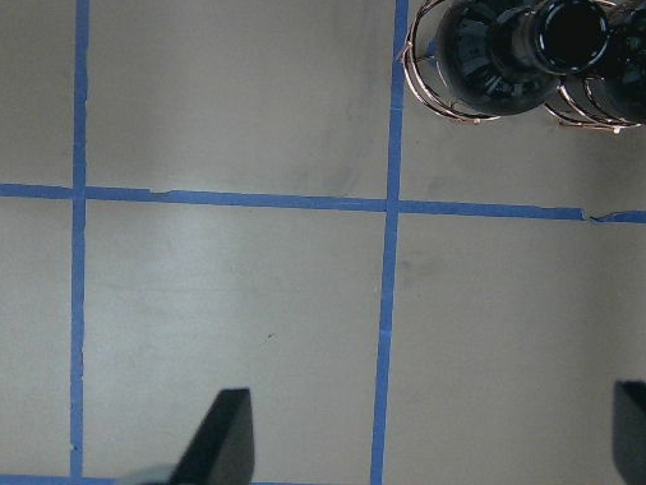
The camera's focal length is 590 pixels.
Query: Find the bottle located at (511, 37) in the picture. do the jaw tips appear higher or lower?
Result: lower
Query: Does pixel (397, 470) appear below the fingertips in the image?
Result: yes
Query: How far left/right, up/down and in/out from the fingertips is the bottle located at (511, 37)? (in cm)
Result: 4.1 cm to the right, then 11.0 cm up, then 10.0 cm forward
